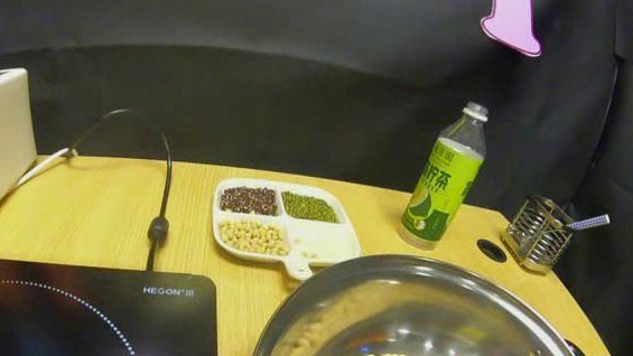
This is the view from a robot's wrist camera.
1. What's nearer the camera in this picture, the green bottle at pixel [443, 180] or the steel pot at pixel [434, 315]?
steel pot
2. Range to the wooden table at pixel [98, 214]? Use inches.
12.1
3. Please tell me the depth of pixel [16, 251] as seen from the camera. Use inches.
8.8
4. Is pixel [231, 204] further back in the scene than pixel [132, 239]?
Yes.
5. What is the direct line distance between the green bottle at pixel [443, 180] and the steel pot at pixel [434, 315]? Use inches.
7.2
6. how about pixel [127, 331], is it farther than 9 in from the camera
No.
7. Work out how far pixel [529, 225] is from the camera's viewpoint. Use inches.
17.3
